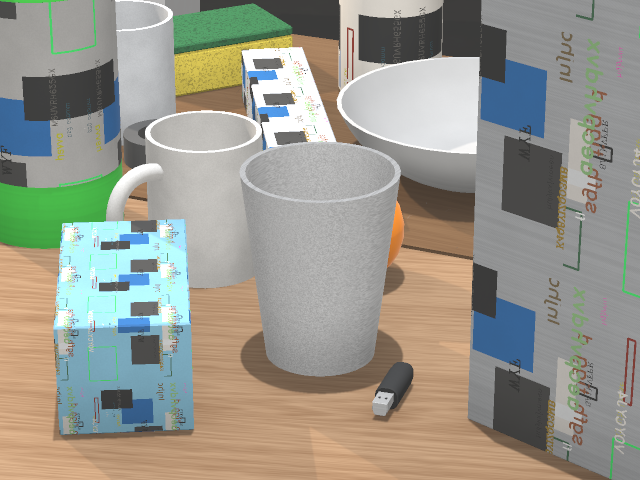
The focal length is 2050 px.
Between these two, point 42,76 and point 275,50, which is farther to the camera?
point 275,50

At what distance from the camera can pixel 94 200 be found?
1.242m

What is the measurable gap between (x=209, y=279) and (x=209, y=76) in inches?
12.80

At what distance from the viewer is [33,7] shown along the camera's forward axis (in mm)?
1180

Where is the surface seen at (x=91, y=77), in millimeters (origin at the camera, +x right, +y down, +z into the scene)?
(-135, -96, 1211)

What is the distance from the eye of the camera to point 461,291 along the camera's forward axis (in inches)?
46.78

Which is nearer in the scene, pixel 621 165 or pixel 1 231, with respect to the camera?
pixel 621 165

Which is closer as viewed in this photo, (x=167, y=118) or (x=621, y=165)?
(x=621, y=165)

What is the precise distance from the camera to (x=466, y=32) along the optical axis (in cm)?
356.7

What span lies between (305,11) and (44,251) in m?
2.475

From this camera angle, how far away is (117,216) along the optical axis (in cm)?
115.8

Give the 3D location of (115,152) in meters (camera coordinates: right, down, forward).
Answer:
(-0.124, -0.053, 1.250)

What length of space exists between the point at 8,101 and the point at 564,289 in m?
0.391

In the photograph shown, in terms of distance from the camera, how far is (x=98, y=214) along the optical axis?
1248 mm

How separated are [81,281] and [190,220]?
13.0 centimetres

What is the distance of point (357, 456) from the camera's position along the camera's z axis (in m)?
1.016

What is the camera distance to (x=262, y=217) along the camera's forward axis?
41.63 inches

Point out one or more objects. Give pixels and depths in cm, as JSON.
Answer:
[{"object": "cup", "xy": [320, 250], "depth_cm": 105.2}, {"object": "plug", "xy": [392, 388], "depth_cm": 105.5}]
